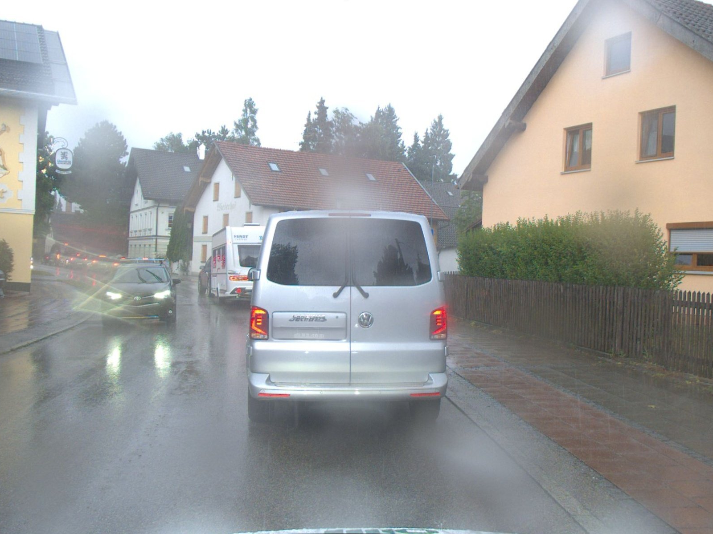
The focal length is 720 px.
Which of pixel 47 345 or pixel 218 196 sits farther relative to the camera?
pixel 218 196

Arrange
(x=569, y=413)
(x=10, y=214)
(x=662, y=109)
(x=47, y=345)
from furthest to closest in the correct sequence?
(x=10, y=214) → (x=662, y=109) → (x=47, y=345) → (x=569, y=413)

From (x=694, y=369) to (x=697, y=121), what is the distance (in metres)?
9.21

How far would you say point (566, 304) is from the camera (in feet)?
41.9

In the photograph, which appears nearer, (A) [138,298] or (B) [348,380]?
(B) [348,380]

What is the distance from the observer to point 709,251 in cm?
1621

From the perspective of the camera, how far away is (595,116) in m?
19.2

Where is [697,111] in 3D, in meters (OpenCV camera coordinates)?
(7.76, -3.39, 16.51)

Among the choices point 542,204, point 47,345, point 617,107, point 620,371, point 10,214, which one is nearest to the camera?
point 620,371

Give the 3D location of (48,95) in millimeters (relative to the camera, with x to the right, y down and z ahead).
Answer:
(-11005, -5833, 25490)

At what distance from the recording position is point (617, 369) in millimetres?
10765

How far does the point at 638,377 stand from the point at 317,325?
5.02 metres

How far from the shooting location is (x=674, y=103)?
55.9 feet

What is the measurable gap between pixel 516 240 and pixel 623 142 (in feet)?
17.3

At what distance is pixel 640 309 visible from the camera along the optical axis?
34.9 feet

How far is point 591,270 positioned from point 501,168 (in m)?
11.1

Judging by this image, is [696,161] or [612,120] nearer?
[696,161]

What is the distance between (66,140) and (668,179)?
2067 centimetres

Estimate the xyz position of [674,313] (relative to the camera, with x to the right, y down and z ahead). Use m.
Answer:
(4.22, 0.60, 9.64)

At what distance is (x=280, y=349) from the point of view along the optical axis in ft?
20.3

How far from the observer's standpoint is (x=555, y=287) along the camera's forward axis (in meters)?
13.1

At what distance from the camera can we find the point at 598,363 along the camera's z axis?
34.6 feet

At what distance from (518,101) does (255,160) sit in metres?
31.9
